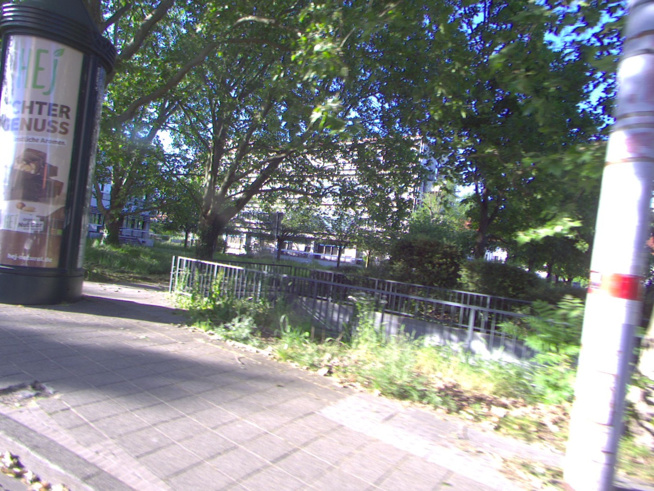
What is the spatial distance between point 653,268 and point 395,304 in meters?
9.45

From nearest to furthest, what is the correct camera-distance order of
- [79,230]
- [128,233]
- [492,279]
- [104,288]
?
[79,230]
[104,288]
[492,279]
[128,233]

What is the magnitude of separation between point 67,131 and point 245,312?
406 cm

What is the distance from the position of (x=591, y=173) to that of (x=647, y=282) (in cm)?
241

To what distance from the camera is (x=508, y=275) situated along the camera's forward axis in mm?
10543

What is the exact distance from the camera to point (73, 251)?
21.3 feet

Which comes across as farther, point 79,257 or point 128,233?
point 128,233

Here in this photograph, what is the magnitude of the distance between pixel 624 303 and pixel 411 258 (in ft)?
30.6

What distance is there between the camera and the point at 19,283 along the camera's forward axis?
5.95 meters

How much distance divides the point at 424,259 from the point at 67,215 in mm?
9099

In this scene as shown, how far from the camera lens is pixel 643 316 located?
102 inches

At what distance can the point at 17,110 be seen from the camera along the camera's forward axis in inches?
238

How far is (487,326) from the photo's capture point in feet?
34.1

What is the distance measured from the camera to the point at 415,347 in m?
10.5

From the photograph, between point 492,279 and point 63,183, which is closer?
point 63,183

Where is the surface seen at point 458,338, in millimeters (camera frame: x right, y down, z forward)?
(3201, 2196, 9920)

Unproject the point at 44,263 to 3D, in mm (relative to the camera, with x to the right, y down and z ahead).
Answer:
(-4463, 271, 6191)

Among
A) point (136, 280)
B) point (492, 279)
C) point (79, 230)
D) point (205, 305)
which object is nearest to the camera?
point (79, 230)

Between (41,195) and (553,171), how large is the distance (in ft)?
23.7

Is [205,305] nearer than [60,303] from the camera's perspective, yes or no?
No

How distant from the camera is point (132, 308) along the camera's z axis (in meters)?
7.07

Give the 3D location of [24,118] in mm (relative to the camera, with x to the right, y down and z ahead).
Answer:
(-4622, -1864, 6034)

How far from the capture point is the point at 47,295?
243 inches
